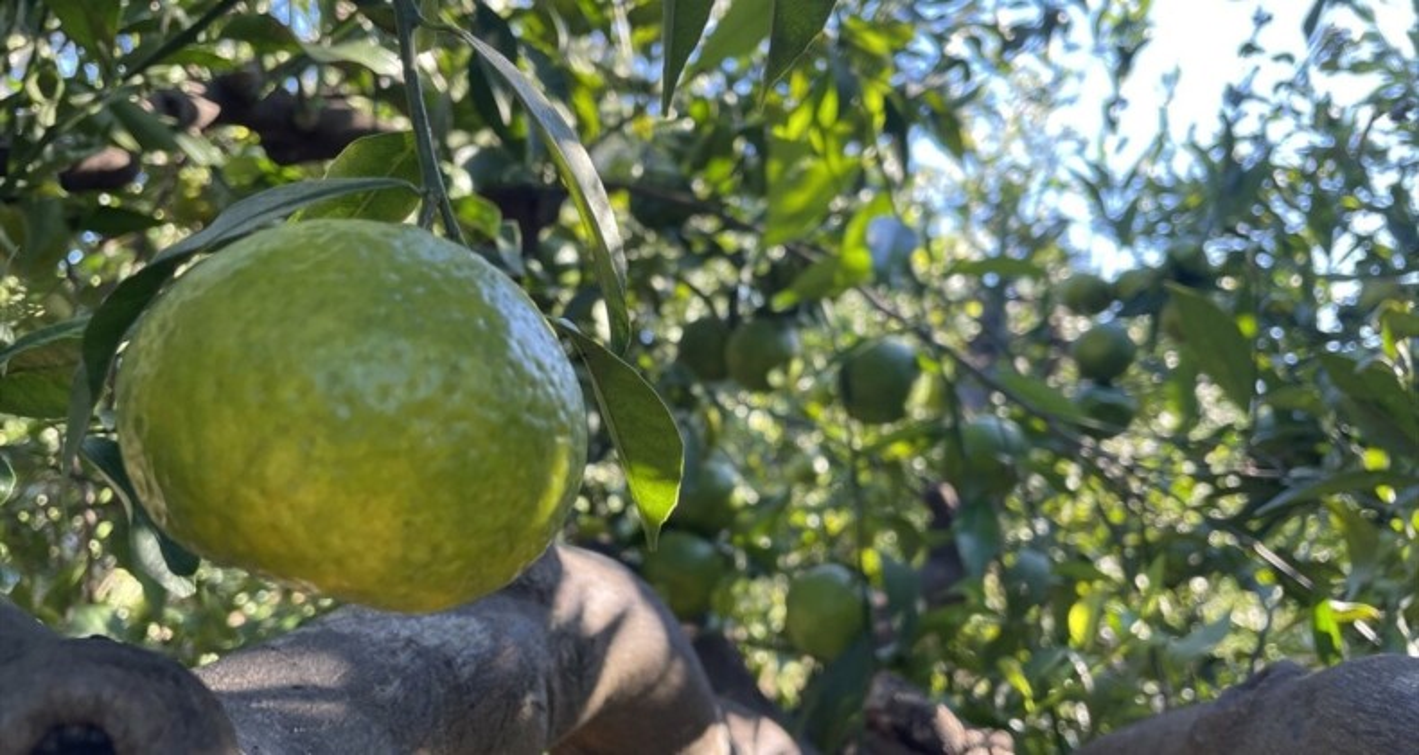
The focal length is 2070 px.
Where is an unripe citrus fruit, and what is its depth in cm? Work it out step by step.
Position in the image: (354, 414)
Endpoints: (121, 364), (581, 464)
Apparent span = sqrt((581 - 121)^2 + (464 - 364)^2) = 471 px
Actual span ≈ 6.7 cm
Distance from the camera = focal length * actual span / apparent span = 2070 * 6.7 / 471 = 29.4 cm
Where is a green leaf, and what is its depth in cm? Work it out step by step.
Position in the image: (166, 265)
Endpoints: (65, 437), (392, 178)
Apparent span = sqrt((392 - 65)^2 + (437 - 178)^2) = 417 px
Actual span ≈ 5.9 cm
Distance from the camera = focal length * actual span / apparent span = 2070 * 5.9 / 417 = 29.3 cm
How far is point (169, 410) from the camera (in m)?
0.294
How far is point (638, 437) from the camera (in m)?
0.344
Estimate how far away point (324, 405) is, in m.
0.288
